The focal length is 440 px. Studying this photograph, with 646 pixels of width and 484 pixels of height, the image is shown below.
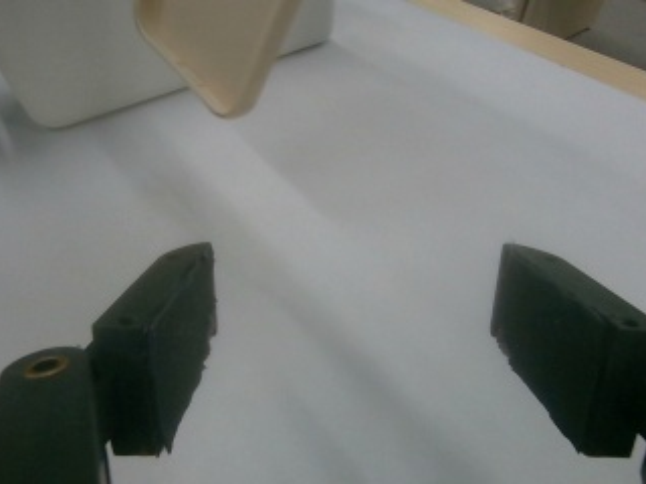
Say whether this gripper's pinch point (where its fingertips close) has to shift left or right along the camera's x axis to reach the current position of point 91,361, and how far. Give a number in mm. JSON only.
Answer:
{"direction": "left", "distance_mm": 42}

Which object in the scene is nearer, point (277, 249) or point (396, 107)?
point (277, 249)

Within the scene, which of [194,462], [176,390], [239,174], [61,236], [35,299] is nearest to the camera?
[176,390]

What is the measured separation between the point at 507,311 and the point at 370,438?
0.346ft

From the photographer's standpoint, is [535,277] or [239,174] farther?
[239,174]

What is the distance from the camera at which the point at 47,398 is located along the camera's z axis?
5.7 centimetres

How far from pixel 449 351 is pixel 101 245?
0.634ft

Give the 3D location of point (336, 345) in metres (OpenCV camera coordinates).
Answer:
(0.006, 0.048, 0.204)

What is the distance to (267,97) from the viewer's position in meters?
0.34

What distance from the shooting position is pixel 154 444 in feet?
0.23

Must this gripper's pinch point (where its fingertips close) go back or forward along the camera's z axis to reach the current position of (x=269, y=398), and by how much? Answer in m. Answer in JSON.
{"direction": "forward", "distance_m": 0.074}

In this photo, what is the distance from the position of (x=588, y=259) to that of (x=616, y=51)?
213.2 cm

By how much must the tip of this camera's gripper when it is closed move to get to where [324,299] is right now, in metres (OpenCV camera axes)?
(-0.007, 0.022, 0.108)

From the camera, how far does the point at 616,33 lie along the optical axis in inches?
78.08

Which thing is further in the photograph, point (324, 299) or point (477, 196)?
point (477, 196)

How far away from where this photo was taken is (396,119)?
0.33 m

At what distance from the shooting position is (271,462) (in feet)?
0.56

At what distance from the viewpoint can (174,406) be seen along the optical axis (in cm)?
7.4

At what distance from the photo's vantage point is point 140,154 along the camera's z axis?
0.30m

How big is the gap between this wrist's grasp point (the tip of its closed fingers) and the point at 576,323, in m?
0.05

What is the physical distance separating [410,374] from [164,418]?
143 mm

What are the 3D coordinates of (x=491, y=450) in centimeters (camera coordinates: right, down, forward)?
(6.6, 8.2, 17.2)

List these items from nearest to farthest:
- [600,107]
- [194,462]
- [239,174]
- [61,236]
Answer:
1. [194,462]
2. [61,236]
3. [239,174]
4. [600,107]

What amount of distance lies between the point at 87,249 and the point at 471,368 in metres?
0.21

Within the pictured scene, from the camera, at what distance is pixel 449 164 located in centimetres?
29.1

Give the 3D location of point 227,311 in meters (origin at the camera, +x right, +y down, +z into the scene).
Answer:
(-0.047, 0.034, 0.216)

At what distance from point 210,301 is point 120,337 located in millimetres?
29
